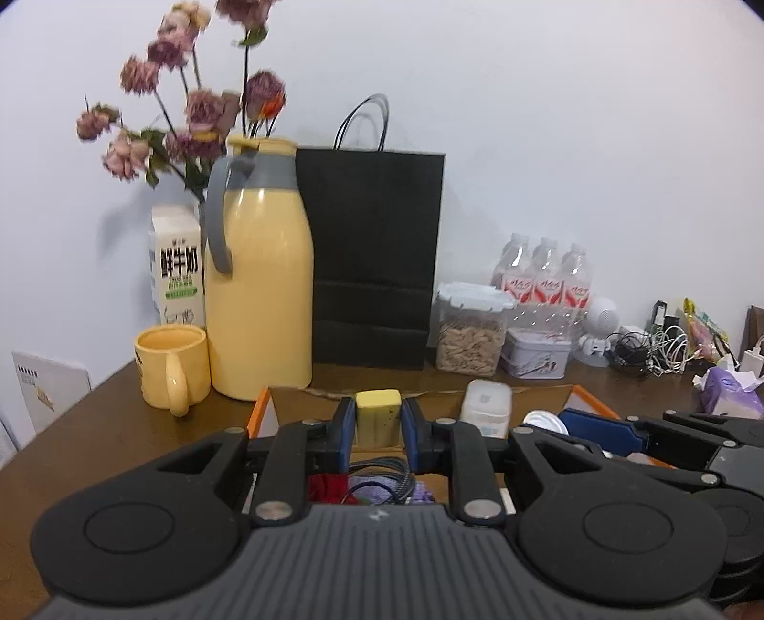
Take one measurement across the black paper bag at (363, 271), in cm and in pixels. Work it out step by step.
Real size ≈ 32.1 cm
Opposite edges: (358, 364), (370, 151)
Apparent size = sqrt((370 - 358)^2 + (364 - 151)^2) = 213 px
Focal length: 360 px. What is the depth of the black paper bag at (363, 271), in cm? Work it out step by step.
Distance from the camera = focal length * real size / apparent size = 360 * 32.1 / 213 = 54.3 cm
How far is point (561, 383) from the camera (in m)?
0.522
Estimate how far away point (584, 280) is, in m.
0.593
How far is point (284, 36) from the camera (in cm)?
49.3
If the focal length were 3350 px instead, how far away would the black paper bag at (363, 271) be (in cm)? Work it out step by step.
Distance from the camera = focal length * real size / apparent size = 3350 * 32.1 / 213 = 504.9 cm
